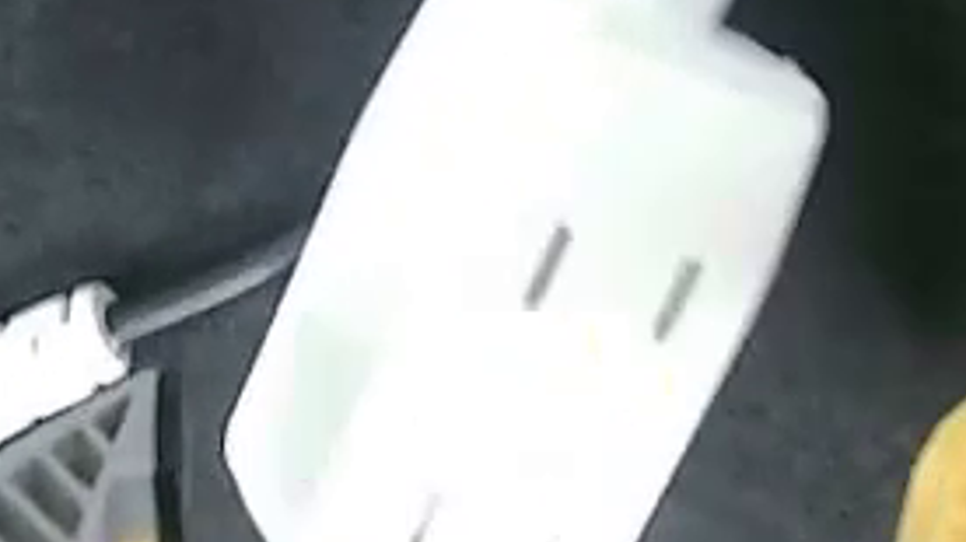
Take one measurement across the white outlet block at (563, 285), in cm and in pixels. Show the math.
Actual span: about 3.2 cm
Opposite edges: (334, 178), (730, 363)
Span in the image = sqrt((730 - 334)^2 + (363 - 178)^2) = 437 px
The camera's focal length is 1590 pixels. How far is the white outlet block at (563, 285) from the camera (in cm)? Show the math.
Depth = focal length * actual span / span in the image = 1590 * 3.2 / 437 = 11.6 cm
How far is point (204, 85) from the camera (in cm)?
14.6
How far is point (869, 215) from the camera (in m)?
0.132
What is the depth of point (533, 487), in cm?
11.8
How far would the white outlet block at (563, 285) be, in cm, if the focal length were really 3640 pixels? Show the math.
Depth = focal length * actual span / span in the image = 3640 * 3.2 / 437 = 26.7 cm
